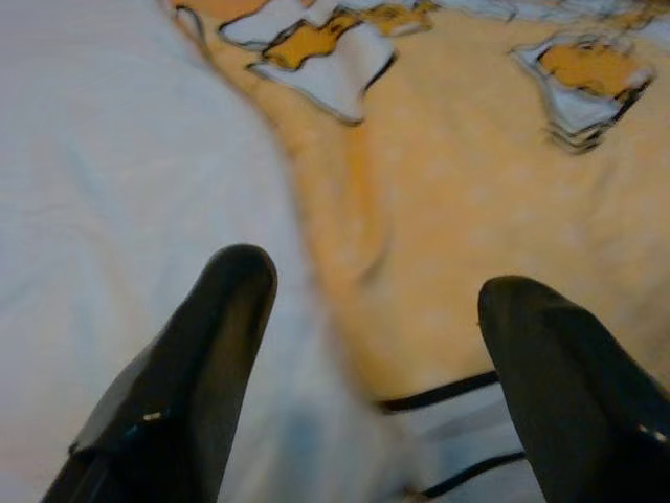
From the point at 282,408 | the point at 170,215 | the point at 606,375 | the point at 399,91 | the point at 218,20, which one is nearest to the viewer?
the point at 606,375

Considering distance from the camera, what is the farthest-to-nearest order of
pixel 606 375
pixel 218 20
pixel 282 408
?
pixel 218 20, pixel 282 408, pixel 606 375

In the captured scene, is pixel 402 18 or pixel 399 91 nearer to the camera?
pixel 399 91

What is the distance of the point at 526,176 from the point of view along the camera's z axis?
250mm

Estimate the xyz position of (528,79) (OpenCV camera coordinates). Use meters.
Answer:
(0.164, -0.148, 0.363)

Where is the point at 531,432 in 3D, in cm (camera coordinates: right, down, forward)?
(3.6, 3.3, 7.9)

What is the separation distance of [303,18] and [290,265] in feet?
1.039

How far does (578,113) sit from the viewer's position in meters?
0.327

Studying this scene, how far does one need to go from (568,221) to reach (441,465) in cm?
14.6

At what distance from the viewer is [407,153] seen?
0.863 ft

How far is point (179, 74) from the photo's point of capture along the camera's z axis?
0.338 m

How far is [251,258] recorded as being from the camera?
3.73 inches

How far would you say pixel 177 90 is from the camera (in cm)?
32.0

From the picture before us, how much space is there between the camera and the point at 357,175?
9.95 inches

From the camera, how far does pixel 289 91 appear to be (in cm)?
30.3

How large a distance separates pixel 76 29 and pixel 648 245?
49.2cm

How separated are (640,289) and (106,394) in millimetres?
266

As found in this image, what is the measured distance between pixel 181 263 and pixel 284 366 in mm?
70

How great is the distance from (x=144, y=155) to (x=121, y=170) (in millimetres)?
18

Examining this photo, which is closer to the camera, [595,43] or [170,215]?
[170,215]

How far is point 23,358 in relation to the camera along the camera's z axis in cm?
16.4

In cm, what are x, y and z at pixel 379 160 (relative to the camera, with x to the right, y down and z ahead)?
(2.6, -5.5, 25.9)

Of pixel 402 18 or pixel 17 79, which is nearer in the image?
pixel 17 79
